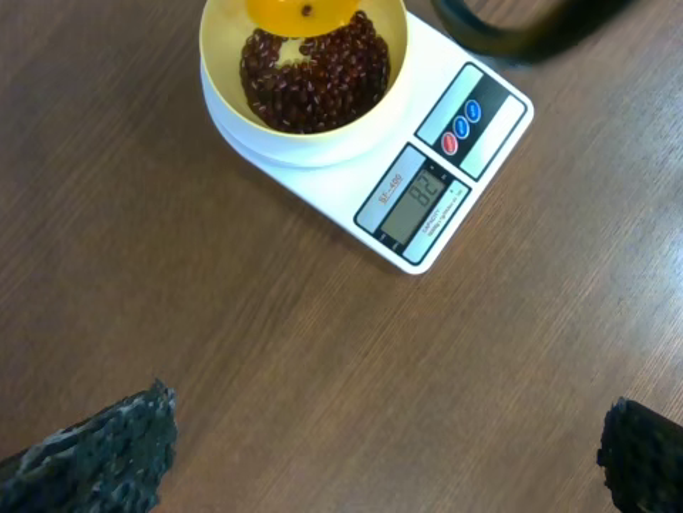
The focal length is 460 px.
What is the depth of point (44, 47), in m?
0.35
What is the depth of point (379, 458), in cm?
32.0
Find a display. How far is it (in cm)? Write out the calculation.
Location: (416, 204)
Edge pixels: (391, 237), (434, 177)
Apparent size = sqrt((434 - 391)^2 + (237 - 177)^2) = 74 px
Real size: about 5.1 cm
Distance = focal length * real size / apparent size = 460 * 5.1 / 74 = 31.7 cm
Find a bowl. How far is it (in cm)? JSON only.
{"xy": [305, 150], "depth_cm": 28.6}
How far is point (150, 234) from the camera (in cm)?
33.5
